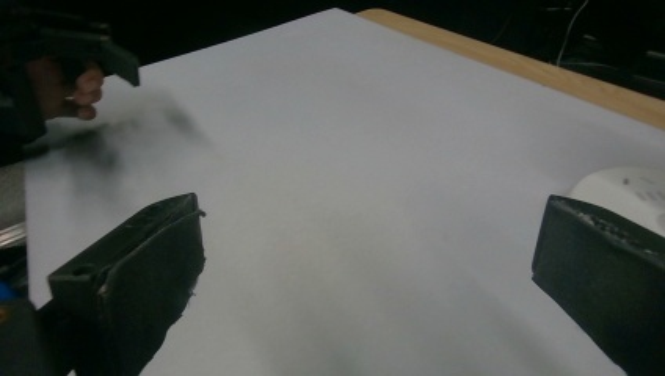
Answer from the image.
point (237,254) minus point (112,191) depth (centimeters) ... -5.8
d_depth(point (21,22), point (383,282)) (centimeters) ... 4.1
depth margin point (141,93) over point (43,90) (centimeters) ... 11.6
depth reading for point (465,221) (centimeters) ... 25.4
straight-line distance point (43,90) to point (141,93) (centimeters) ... 12.3
